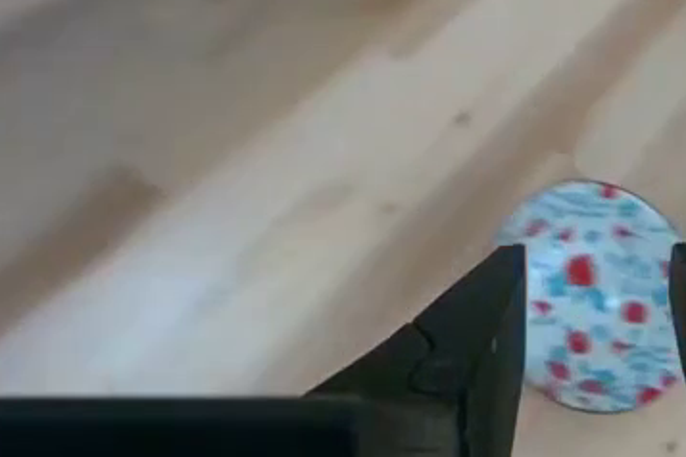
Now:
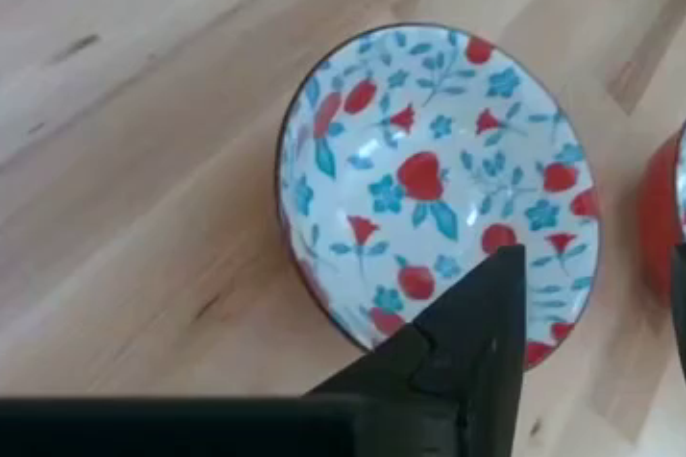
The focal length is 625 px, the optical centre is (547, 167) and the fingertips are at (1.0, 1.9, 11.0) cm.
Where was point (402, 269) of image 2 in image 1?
[569, 334]
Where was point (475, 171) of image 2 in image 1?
[615, 265]
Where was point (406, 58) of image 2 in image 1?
[562, 202]
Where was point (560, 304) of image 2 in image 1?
[670, 362]
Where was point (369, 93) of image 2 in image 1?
[541, 223]
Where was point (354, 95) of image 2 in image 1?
[532, 226]
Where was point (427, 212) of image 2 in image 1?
[584, 294]
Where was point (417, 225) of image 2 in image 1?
[578, 303]
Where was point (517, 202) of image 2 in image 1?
[645, 286]
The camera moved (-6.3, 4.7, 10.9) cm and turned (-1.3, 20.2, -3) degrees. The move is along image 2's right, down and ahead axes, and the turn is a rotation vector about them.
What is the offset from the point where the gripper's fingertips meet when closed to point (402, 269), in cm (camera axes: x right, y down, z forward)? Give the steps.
Same point in image 1: (569, 334)
Lens distortion: small
With the camera's turn undone = (569, 334) rotated by (1.3, -20.2, 3) degrees = (333, 322)
Parallax in x = 333 - 402 = -69 px
Pixels from centre = 333 - 547 = -214 px
Depth = (focal length · move right - pixels from centre · move ahead) / parallax = (625 · (-6.3) - (-214) · 10.9) / (-69) = (-3937.5 - (-2332.6)) / (-69) = -1604.9 / (-69) = 23.3 cm
Right of the camera = (x - centre x) · depth / focal length = (402 - 547) · 23.3 / 625 = -5.4 cm
Down from the camera = (y - centre y) · depth / focal length = (269 - 167) · 23.3 / 625 = 3.8 cm
From the fingertips = (right, down, depth) - fingertips = (-5.4, 3.8, 23.3) - (1.0, 1.9, 11.0) = (-6.4, 1.9, 12.3) cm
Is that point where the fingertips would close? no
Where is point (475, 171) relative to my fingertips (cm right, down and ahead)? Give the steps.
Same point in image 1: (615, 265)
Lens distortion: small
With the camera's turn undone = (615, 265) rotated by (1.3, -20.2, 3) degrees = (386, 250)
Parallax in x = 386 - 475 = -89 px
Pixels from centre = 386 - 547 = -161 px
Depth = (focal length · move right - pixels from centre · move ahead) / parallax = (625 · (-6.3) - (-161) · 10.9) / (-89) = (-3937.5 - (-1754.9)) / (-89) = -2182.6 / (-89) = 24.5 cm
Right of the camera = (x - centre x) · depth / focal length = (475 - 547) · 24.5 / 625 = -2.8 cm
Down from the camera = (y - centre y) · depth / focal length = (171 - 167) · 24.5 / 625 = 0.2 cm
From the fingertips = (right, down, depth) - fingertips = (-2.8, 0.2, 24.5) - (1.0, 1.9, 11.0) = (-3.8, -1.7, 13.5) cm
Is that point where the fingertips would close? no
